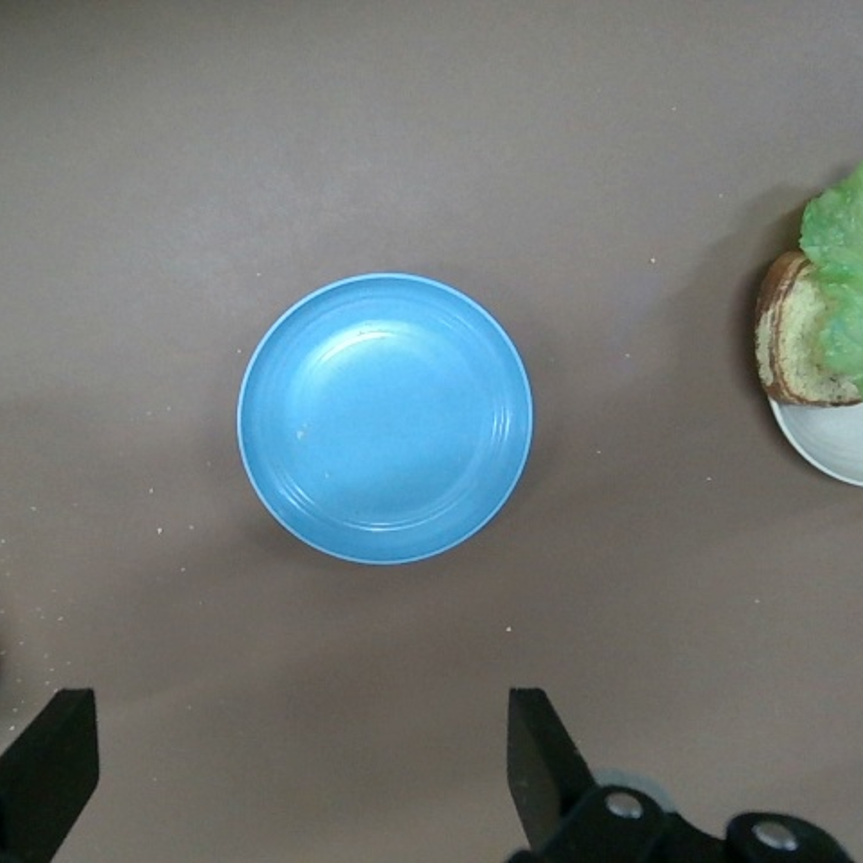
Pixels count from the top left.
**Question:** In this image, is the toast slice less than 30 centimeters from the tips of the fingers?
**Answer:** no

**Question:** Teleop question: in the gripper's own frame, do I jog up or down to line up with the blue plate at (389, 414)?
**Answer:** up

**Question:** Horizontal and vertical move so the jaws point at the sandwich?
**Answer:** 31.1 centimeters right, 11.9 centimeters up

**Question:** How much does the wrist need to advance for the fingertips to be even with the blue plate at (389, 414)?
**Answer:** 32.4 centimeters

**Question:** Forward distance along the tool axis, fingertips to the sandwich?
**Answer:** 27.4 centimeters

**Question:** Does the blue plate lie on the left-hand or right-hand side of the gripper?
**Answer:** right

